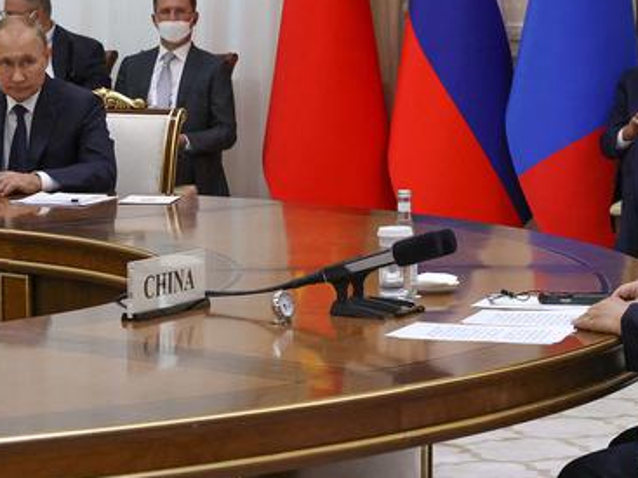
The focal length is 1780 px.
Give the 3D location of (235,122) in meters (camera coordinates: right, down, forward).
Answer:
(-0.37, -0.52, 7.96)

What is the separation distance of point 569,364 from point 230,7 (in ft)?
20.0

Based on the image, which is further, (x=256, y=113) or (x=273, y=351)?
(x=256, y=113)

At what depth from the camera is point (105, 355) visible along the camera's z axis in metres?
2.62

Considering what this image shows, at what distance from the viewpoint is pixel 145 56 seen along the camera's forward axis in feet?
26.3

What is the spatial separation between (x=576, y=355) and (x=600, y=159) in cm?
483

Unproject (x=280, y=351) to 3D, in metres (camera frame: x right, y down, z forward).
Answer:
(-0.06, 0.17, 2.66)

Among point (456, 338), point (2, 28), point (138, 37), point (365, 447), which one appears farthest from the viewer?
point (138, 37)

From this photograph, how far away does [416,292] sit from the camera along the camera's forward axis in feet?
10.7

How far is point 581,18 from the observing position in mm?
7393

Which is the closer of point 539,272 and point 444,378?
point 444,378

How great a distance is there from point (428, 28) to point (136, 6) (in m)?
1.78

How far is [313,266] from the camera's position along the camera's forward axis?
3630mm

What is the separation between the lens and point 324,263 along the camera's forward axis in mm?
3671

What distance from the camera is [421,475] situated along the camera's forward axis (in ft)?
11.2

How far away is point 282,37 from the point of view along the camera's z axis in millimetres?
7899

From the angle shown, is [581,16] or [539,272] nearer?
[539,272]

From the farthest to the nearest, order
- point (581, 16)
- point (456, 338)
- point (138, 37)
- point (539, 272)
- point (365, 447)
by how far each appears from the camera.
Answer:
point (138, 37), point (581, 16), point (539, 272), point (456, 338), point (365, 447)

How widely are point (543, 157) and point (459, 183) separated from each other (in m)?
0.40

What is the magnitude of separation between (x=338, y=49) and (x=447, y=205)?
2.78 ft

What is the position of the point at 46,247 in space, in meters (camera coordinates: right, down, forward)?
(-0.64, 0.02, 4.24)

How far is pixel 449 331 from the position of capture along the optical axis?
286cm

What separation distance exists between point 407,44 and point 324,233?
351cm
